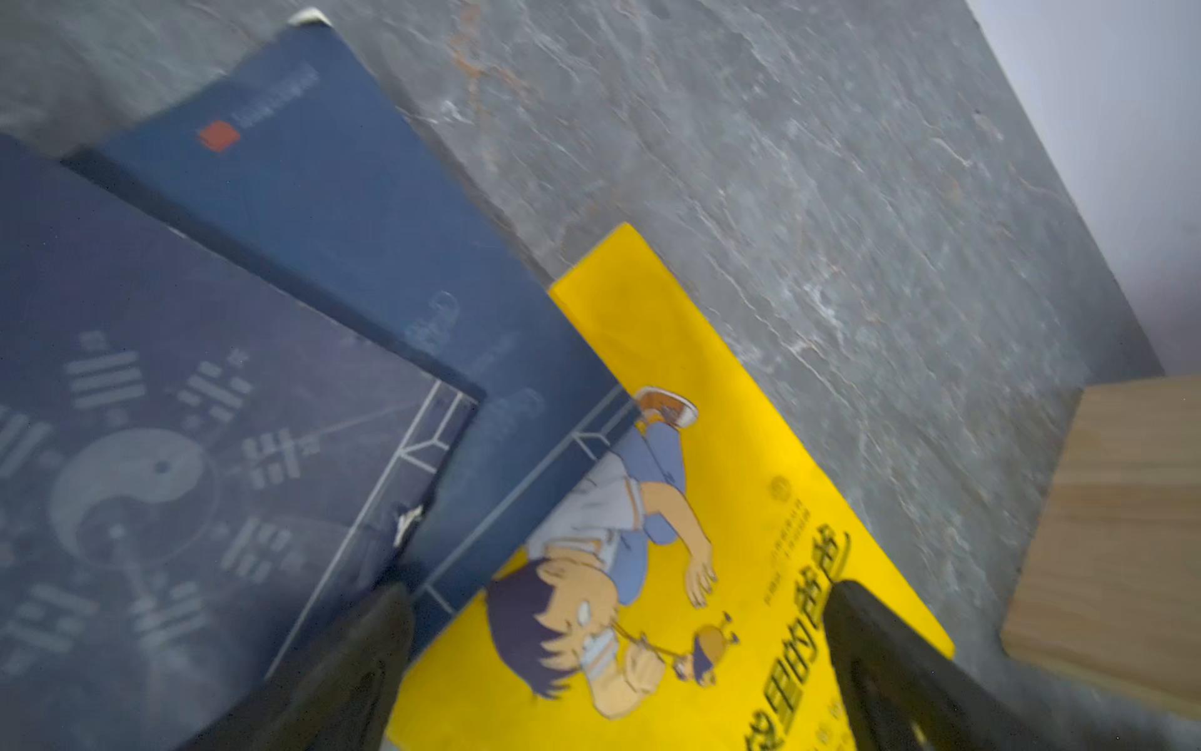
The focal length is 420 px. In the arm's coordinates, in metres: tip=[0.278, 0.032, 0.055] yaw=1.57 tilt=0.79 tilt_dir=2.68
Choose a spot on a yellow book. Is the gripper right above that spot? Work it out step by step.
Yellow book: pixel (640, 634)
Spot straight below the gripper: (554, 578)
Gap right in the image ≈ 0.028 m
Gap up in the image ≈ -0.018 m
Image right, in the arm's axes = (cos(yaw), sin(yaw)) = (cos(1.57), sin(1.57)) = (0.001, 1.000)
Image up, in the arm's axes = (-sin(yaw), cos(yaw)) = (-1.000, 0.001)
Move = gap right · image right + gap up · image up = 0.028 · (0.001, 1.000) + (-0.018) · (-1.000, 0.001) = (0.018, 0.028) m
Goal = tip + move = (0.278, 0.032) + (0.018, 0.028) = (0.296, 0.060) m
Distance to move = √(0.018² + 0.028²) = 0.033 m
Lined up (within 0.02 m)? 0.033 ≥ 0.02, so no
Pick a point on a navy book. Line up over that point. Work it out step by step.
Navy book: pixel (285, 168)
Spot straight below the gripper: (554, 578)
Gap right in the image ≈ -0.075 m
Gap up in the image ≈ 0.094 m
Image right, in the arm's axes = (cos(yaw), sin(yaw)) = (cos(1.57), sin(1.57)) = (0.001, 1.000)
Image up, in the arm's axes = (-sin(yaw), cos(yaw)) = (-1.000, 0.001)
Move = gap right · image right + gap up · image up = -0.075 · (0.001, 1.000) + 0.094 · (-1.000, 0.001) = (-0.094, -0.075) m
Goal = tip + move = (0.278, 0.032) + (-0.094, -0.075) = (0.184, -0.043) m
Distance to move = √((-0.094)² + (-0.075)²) = 0.120 m
Lined up to begin with (within 0.02 m)? 0.120 ≥ 0.02, so no
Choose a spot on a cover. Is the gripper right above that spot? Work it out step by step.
Cover: pixel (222, 444)
Spot straight below the gripper: (554, 578)
Gap right in the image ≈ -0.078 m
Gap up in the image ≈ 0.034 m
Image right, in the arm's axes = (cos(yaw), sin(yaw)) = (cos(1.57), sin(1.57)) = (0.001, 1.000)
Image up, in the arm's axes = (-sin(yaw), cos(yaw)) = (-1.000, 0.001)
Move = gap right · image right + gap up · image up = -0.078 · (0.001, 1.000) + 0.034 · (-1.000, 0.001) = (-0.034, -0.078) m
Goal = tip + move = (0.278, 0.032) + (-0.034, -0.078) = (0.244, -0.046) m
Distance to move = √((-0.034)² + (-0.078)²) = 0.085 m
Lined up (within 0.02 m)? 0.085 ≥ 0.02, so no
